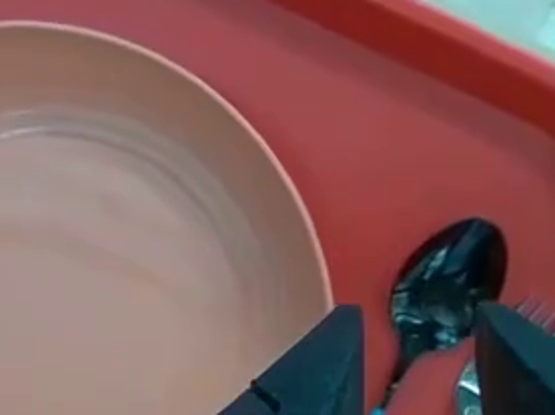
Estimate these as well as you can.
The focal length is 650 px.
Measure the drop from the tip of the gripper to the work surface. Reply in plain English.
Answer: The fingertips are 182 mm off the work surface.
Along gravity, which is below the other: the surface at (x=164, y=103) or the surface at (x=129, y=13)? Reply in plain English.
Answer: The one that's lower is the surface at (x=129, y=13).
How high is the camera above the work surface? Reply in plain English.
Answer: The camera is 291 mm above the work surface.
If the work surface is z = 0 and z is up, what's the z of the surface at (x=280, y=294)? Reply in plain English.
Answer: Relative to the work surface, the height of the surface at (x=280, y=294) is 17 mm.
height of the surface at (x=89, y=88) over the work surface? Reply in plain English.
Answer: Relative to the work surface, the height of the surface at (x=89, y=88) is 20 mm.
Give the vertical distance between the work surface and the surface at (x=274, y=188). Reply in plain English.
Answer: Measured up from the work surface, the surface at (x=274, y=188) is at 33 mm.
